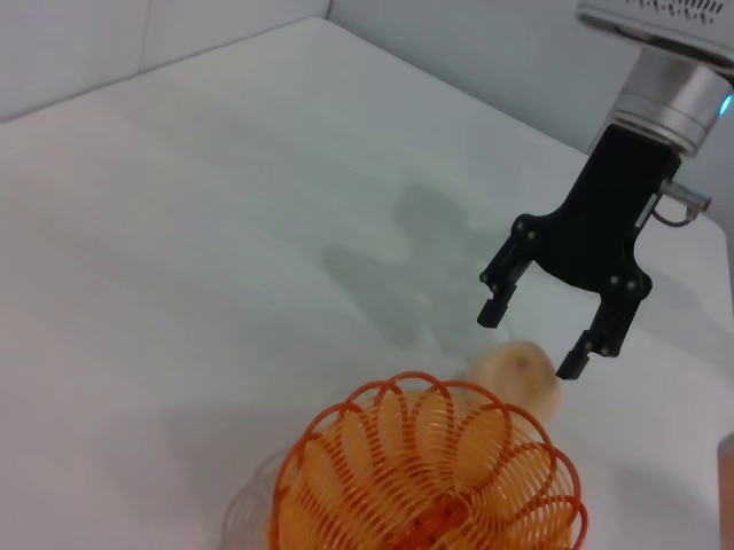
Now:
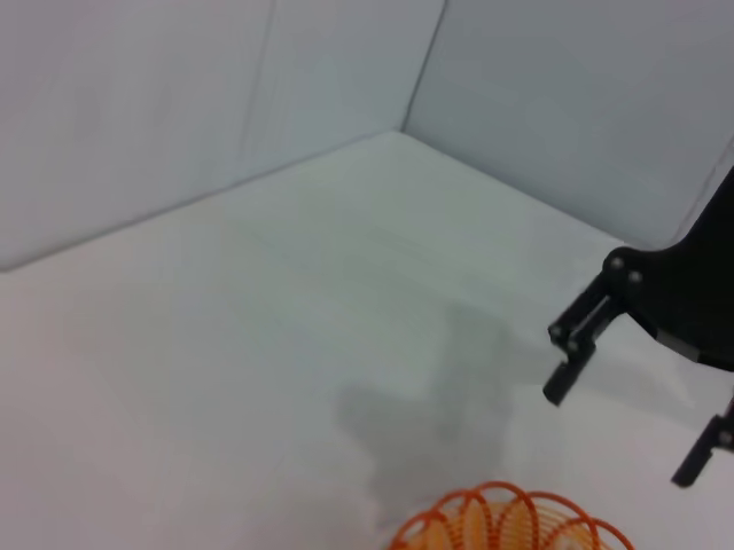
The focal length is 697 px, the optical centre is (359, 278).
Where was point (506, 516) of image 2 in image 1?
[421, 405]
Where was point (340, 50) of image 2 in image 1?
out of view
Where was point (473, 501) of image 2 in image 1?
[388, 391]
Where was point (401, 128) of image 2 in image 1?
[326, 15]
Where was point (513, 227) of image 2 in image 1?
[440, 122]
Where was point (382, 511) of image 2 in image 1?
[299, 406]
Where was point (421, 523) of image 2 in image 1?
[335, 414]
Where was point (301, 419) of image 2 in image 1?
[215, 319]
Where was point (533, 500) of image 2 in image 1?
[449, 389]
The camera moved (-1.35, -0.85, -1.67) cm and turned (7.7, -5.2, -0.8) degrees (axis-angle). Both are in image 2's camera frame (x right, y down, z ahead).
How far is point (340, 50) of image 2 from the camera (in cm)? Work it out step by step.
Same point in image 1: out of view, so can't triangulate
Depth ≈ 74.3 cm
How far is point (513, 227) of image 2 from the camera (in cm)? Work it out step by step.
Same point in image 1: (440, 122)
Lens distortion: small
Corrected for the turn = (440, 122) rotated by (-7.7, 5.2, 0.8) degrees = (504, 218)
Disparity in x = 504 − 513 = -9 px, too small to triangulate
Depth ≈ 84.6 cm
